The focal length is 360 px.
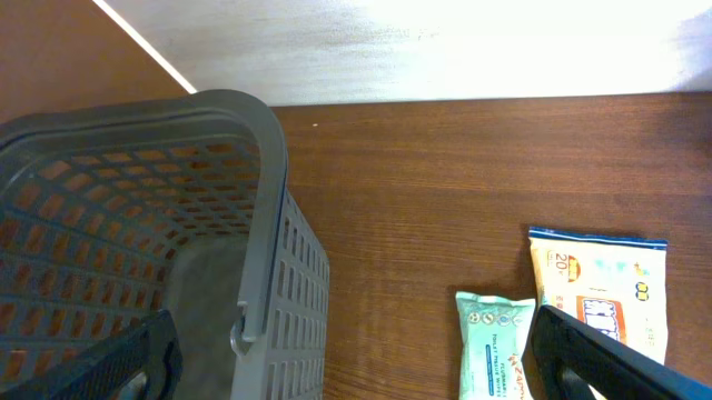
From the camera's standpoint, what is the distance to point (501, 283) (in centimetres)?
43.9

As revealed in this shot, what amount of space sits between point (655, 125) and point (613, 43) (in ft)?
0.43

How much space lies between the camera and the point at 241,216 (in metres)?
0.44

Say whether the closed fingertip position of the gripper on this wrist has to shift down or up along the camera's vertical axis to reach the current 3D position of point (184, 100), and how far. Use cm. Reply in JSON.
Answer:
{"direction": "up", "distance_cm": 11.0}

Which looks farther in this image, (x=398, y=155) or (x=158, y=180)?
(x=398, y=155)

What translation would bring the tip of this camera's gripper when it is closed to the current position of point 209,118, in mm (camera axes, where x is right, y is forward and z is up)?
(-107, 168, 94)

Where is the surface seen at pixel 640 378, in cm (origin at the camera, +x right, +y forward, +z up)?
(5.0, 6.3, -3.1)

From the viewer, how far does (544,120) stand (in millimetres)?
509

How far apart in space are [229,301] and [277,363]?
10.74 inches

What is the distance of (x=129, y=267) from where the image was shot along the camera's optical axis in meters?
0.44

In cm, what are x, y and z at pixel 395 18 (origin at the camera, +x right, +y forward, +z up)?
(4.6, 44.0, 22.4)

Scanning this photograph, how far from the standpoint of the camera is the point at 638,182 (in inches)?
17.66

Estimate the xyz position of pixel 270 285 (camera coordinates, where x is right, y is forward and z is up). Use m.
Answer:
(-0.049, 0.206, -0.048)

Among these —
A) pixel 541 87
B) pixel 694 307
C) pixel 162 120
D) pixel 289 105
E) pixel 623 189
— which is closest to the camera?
pixel 162 120

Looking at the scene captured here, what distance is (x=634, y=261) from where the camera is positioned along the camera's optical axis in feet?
1.29

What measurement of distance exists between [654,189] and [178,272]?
0.63 meters

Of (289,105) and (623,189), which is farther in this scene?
(289,105)

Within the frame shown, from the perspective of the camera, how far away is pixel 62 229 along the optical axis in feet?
1.19

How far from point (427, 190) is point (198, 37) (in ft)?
1.29

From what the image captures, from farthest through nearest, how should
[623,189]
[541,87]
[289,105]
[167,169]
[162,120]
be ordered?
1. [289,105]
2. [541,87]
3. [623,189]
4. [167,169]
5. [162,120]

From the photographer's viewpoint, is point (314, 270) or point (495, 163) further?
point (495, 163)

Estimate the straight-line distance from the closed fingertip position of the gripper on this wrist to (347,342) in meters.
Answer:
0.38

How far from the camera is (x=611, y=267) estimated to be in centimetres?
39.6

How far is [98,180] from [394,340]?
14.67 inches

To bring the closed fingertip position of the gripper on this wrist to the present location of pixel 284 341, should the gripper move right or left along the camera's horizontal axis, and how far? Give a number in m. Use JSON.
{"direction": "left", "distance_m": 0.051}

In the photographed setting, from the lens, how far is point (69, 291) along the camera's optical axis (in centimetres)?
36.9

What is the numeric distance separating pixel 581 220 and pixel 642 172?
0.10m
